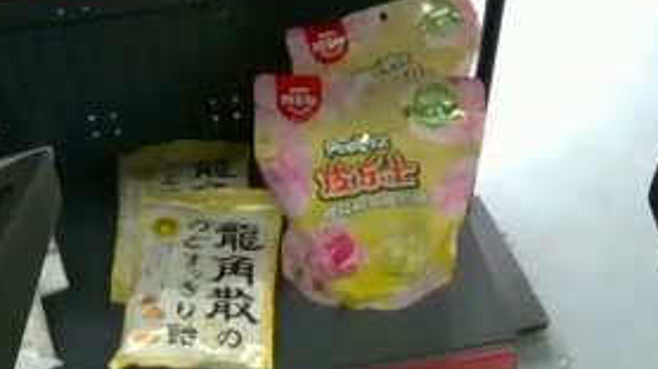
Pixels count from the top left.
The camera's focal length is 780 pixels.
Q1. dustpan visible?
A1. no

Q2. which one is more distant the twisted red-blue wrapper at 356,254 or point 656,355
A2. no twisted red-blue wrapper in view

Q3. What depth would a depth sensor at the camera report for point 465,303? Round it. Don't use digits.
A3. sixty-eight centimetres

